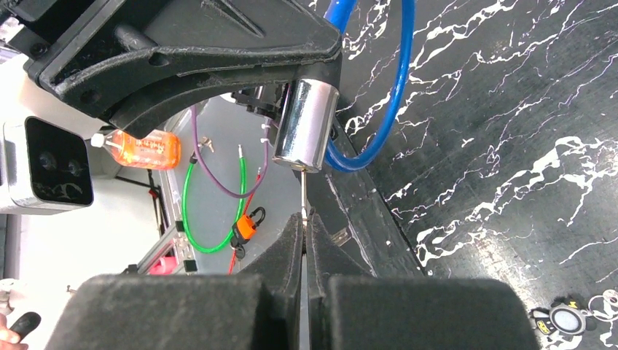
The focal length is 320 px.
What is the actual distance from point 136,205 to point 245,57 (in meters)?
2.742

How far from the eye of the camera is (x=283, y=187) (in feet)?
1.927

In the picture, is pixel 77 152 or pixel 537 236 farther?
pixel 537 236

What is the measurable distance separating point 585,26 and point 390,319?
1.432 ft

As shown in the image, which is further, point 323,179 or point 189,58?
point 323,179

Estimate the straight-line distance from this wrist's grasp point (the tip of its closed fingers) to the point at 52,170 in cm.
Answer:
12.5

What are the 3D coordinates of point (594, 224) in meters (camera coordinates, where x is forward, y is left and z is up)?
(0.302, -0.275, -0.045)

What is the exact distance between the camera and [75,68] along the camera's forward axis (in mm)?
127

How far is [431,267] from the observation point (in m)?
0.399

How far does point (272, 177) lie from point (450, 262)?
1.147 ft

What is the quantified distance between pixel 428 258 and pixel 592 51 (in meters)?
0.280

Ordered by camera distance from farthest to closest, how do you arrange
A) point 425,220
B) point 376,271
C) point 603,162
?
point 376,271 → point 425,220 → point 603,162

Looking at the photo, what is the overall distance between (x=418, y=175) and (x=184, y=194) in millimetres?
623

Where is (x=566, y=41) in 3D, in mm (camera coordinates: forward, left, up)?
(332, -273, 145)

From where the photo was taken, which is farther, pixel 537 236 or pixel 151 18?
pixel 537 236

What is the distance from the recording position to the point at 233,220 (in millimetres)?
680

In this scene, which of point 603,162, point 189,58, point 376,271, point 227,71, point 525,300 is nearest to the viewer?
point 189,58

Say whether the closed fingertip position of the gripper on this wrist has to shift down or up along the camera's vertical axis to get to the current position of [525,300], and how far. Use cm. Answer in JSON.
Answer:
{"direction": "down", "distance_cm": 11.1}

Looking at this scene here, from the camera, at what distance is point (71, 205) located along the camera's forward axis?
0.159 m

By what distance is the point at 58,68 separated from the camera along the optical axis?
0.122 m

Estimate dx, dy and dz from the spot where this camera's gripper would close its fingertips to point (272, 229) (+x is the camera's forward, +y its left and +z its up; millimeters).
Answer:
(446, 67, -77)

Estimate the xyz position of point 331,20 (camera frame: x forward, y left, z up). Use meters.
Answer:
(0.159, -0.011, 0.080)

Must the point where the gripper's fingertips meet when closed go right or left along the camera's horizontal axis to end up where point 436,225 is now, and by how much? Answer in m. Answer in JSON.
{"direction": "right", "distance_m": 0.164}

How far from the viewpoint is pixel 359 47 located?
509 millimetres

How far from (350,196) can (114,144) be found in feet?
2.027

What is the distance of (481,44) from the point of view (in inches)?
15.24

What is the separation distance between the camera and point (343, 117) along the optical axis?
0.516 metres
